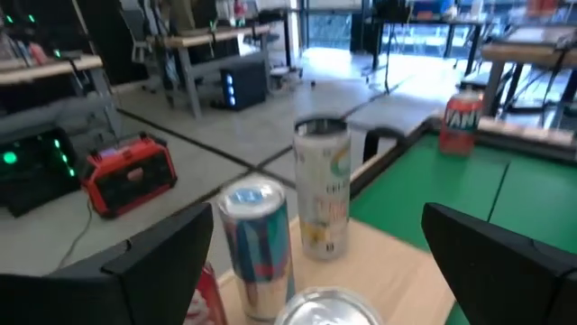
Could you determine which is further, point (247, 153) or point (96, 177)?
point (247, 153)

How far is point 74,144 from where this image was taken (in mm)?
2292

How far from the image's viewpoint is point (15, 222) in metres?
1.876

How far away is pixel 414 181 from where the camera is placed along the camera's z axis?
53.6 cm

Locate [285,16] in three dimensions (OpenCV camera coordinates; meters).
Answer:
(-0.061, -1.628, 3.177)

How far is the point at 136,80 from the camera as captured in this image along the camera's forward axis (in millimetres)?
3657

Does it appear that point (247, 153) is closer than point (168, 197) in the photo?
No

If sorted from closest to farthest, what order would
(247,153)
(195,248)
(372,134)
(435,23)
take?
(195,248)
(372,134)
(247,153)
(435,23)

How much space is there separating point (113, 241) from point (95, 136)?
1169mm

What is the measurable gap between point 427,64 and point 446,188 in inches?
148.00

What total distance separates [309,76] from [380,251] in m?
3.767

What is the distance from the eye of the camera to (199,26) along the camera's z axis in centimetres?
268.3

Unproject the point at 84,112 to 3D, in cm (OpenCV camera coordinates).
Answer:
(-149.1, -38.5, 208.6)

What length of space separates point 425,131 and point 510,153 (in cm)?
17.2

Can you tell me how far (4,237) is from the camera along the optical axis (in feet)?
5.732

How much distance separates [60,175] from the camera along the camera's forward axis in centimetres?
205.4

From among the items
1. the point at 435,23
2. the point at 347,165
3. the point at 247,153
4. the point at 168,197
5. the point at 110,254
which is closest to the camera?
the point at 110,254

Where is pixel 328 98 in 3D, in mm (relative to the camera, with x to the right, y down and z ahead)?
(411, -729, 3188)

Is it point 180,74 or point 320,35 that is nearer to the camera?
point 180,74

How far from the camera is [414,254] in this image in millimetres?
331

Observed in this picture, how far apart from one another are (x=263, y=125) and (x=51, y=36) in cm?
175.9

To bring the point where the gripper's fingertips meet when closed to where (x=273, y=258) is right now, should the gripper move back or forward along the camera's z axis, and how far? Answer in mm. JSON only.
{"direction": "forward", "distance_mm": 122}

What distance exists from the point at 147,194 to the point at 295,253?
1.810 meters

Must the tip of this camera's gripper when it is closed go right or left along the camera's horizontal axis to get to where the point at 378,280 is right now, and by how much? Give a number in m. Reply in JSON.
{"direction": "right", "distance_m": 0.081}

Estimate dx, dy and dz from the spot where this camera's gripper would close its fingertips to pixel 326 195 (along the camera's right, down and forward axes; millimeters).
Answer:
(26, 11, 184)

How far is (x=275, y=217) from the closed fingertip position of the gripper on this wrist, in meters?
0.108

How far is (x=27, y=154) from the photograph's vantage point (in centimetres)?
190.1
